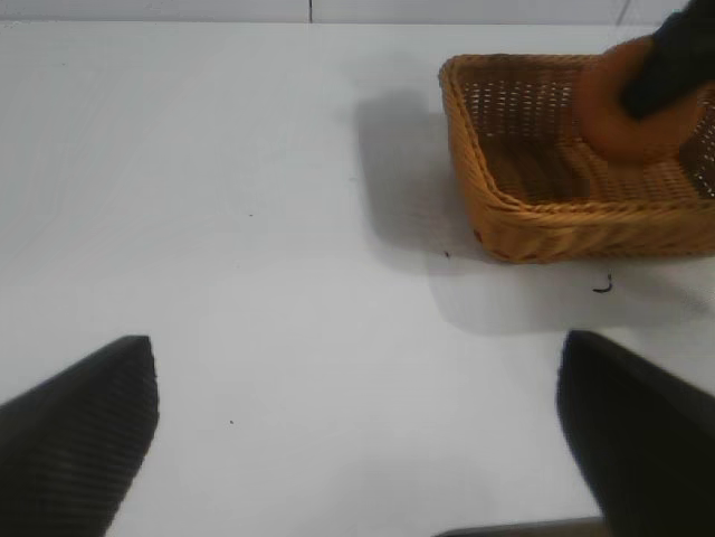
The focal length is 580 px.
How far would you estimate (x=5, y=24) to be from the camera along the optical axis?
631mm

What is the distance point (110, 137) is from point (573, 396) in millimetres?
518

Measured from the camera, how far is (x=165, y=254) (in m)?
0.456

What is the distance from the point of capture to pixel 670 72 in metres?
0.396

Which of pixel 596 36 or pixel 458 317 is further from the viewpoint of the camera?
pixel 596 36

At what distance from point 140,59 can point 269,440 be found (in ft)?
1.441

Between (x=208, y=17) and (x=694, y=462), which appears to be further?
(x=208, y=17)

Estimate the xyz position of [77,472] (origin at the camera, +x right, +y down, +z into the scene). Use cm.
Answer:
(-4.6, 3.5, 9.3)

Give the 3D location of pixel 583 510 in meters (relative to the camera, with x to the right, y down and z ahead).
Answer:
(0.136, 0.160, 0.361)

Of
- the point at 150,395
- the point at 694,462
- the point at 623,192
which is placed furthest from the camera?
the point at 623,192

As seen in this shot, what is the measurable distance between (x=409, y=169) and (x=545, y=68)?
0.147 metres

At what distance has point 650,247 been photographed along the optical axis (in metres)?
0.452

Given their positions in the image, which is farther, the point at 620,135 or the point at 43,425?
the point at 620,135

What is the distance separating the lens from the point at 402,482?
14.24 inches

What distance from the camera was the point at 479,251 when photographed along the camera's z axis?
0.481 m

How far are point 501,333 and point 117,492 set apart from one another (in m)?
0.359

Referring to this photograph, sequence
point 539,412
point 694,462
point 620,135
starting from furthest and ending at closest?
point 620,135 > point 539,412 > point 694,462

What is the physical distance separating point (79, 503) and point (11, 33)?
0.681 m

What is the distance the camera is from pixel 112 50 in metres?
0.617

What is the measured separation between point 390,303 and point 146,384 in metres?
0.331

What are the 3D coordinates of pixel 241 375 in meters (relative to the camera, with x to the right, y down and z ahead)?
(-0.084, 0.083, 0.397)

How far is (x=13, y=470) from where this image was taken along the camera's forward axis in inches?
2.98

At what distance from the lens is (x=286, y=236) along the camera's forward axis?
0.477m
